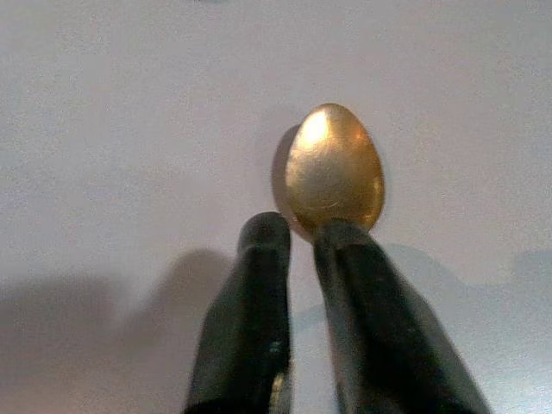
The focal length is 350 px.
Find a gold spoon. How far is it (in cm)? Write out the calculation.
Pixel: (334, 176)
Edge pixels: (286, 172), (379, 163)
Span in pixels = √((379 − 286)² + (172 − 163)²) = 93 px
True span ≈ 3.7 cm
Distance from the camera = focal length × true span / span in pixels = 350 × 3.7 / 93 = 13.9 cm
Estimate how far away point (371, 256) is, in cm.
7.3
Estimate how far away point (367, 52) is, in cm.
17.5
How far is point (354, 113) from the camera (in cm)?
15.4
